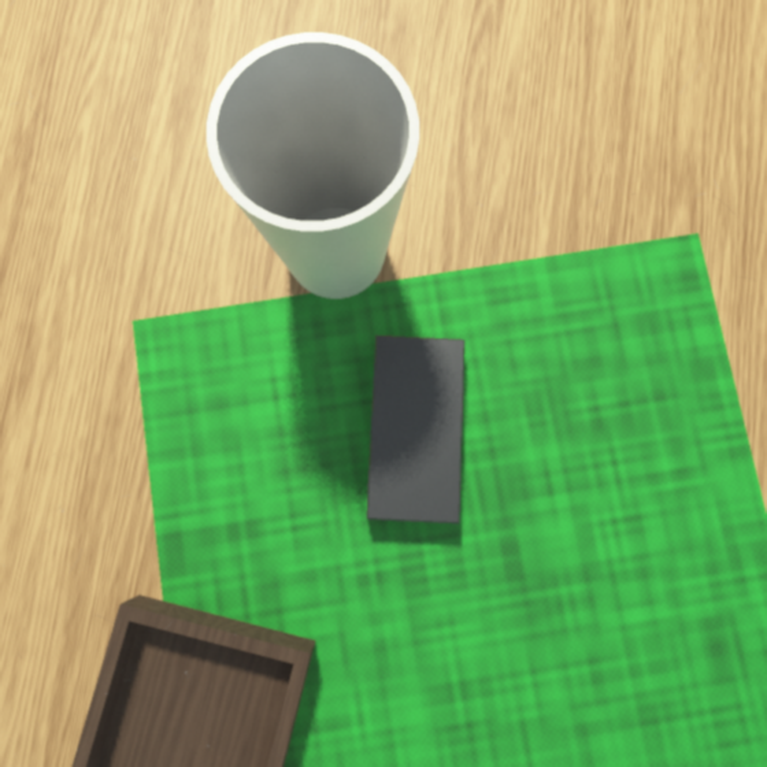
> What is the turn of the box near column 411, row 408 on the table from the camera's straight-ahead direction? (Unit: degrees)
0°
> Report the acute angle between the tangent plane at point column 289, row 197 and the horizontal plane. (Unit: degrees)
85°
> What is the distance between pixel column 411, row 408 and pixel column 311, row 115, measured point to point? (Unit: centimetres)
12 centimeters
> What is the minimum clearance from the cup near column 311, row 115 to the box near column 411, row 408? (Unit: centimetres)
2 centimeters
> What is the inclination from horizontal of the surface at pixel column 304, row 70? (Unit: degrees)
85°
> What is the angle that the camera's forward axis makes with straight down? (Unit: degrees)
8°
